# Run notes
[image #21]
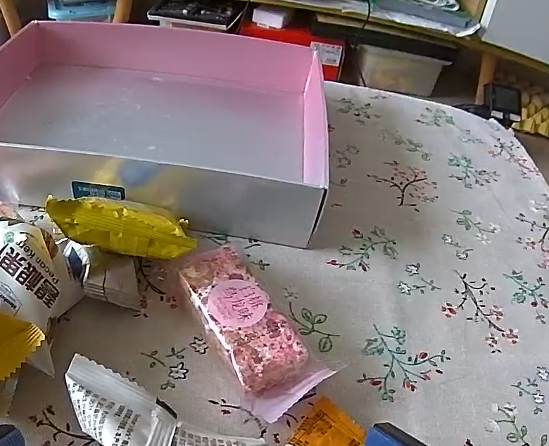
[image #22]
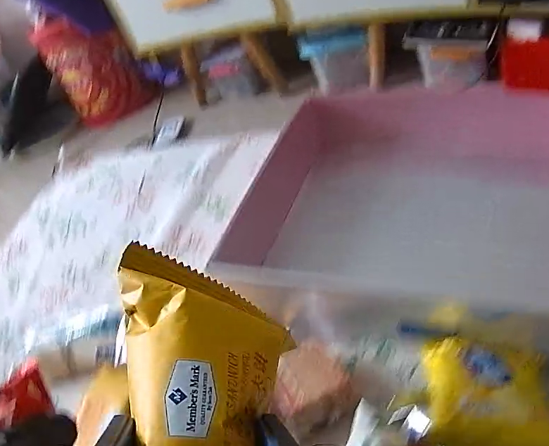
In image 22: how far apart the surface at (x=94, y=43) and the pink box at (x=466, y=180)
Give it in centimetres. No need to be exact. 119
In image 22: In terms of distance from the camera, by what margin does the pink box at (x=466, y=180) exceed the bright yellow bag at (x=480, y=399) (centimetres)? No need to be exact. 16
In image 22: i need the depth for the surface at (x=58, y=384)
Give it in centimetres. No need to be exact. 33
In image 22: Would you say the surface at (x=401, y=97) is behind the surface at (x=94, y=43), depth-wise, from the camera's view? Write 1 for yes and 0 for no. 0
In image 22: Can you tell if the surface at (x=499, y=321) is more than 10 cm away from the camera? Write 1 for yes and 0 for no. 1
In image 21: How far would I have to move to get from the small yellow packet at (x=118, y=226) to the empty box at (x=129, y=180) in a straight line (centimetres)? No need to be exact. 7
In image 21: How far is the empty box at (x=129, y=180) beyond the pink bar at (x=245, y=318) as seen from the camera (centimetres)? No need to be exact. 5
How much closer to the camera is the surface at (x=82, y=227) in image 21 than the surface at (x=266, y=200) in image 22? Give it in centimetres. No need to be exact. 14
